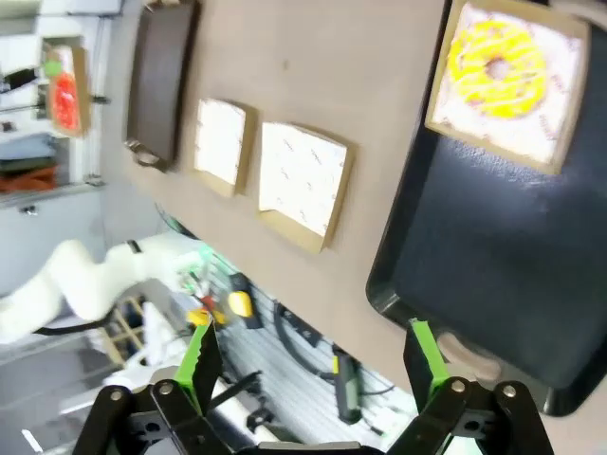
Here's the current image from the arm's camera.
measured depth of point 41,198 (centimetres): 300.0
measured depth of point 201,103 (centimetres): 53.9
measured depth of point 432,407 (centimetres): 8.1
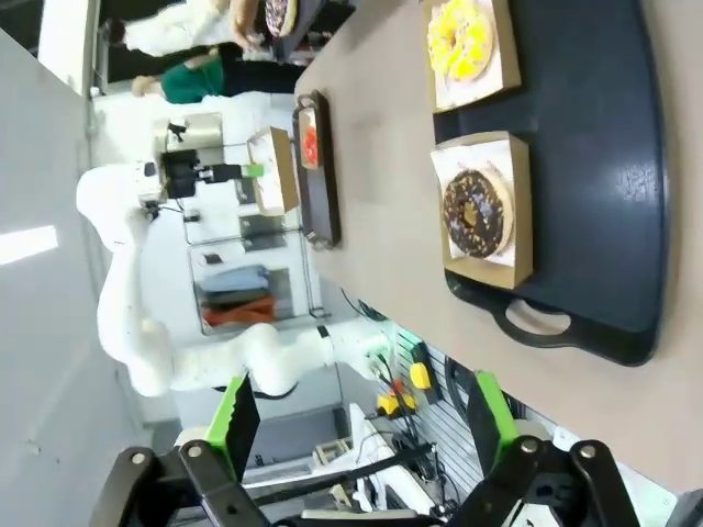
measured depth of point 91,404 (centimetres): 290.5
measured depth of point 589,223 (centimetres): 28.9
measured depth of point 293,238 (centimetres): 434.4
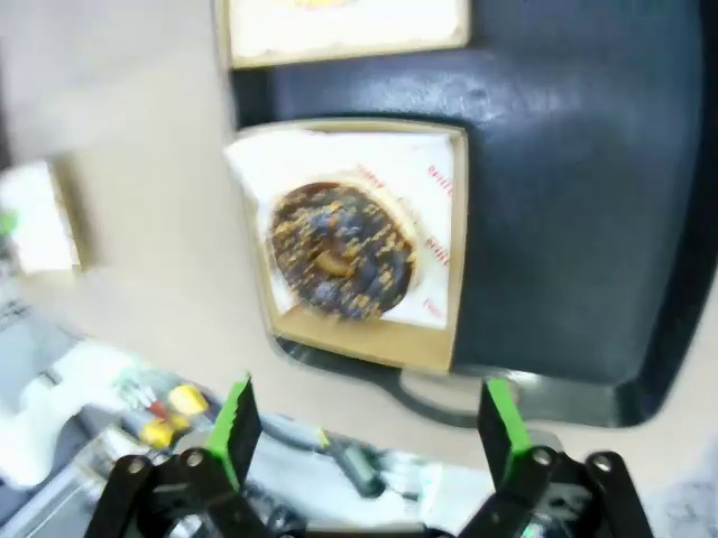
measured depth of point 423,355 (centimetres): 24.5
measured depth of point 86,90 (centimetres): 29.2
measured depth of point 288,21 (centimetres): 18.2
